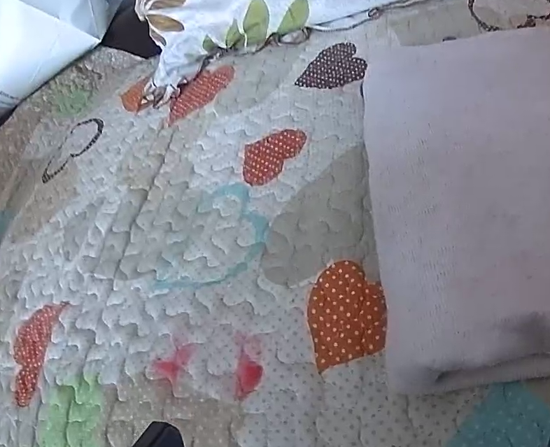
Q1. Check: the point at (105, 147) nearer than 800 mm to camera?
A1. yep

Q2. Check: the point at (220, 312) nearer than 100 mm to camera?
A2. nope

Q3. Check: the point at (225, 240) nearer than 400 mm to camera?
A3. yep

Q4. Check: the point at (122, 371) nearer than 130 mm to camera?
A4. nope

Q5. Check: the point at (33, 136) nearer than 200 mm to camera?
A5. nope

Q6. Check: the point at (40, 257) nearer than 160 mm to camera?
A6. nope

